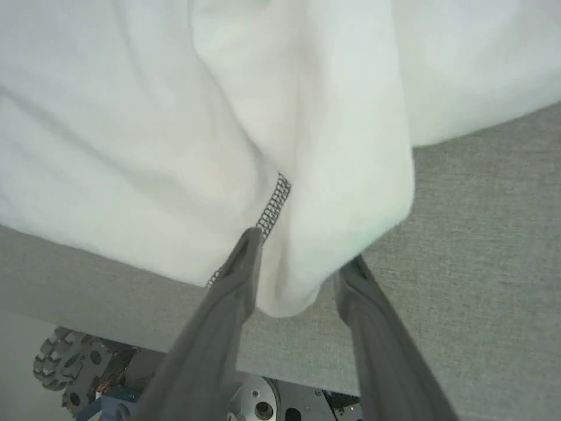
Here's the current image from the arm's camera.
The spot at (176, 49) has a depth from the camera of 146 mm.
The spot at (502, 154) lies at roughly 112 mm from the camera.
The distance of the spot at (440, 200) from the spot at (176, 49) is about 145 mm.
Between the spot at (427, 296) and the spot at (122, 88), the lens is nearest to the spot at (427, 296).
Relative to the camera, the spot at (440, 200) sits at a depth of 119 mm.
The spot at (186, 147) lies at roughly 153 mm from the camera.
